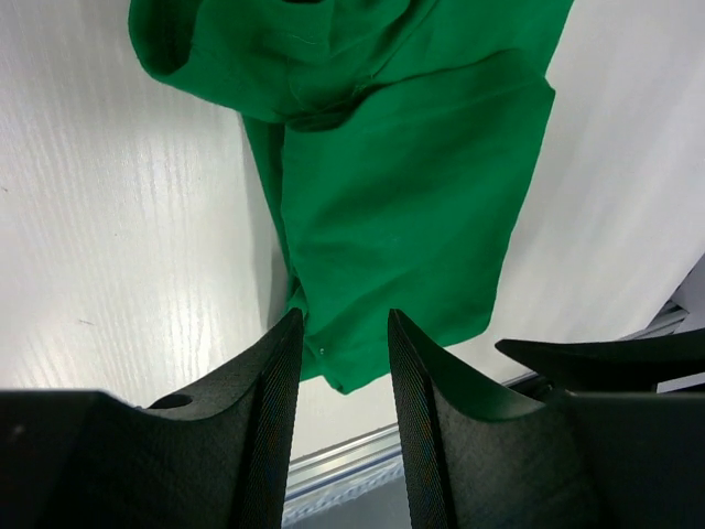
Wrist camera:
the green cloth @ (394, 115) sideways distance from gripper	2.4cm right
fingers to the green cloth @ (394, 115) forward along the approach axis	10.6cm
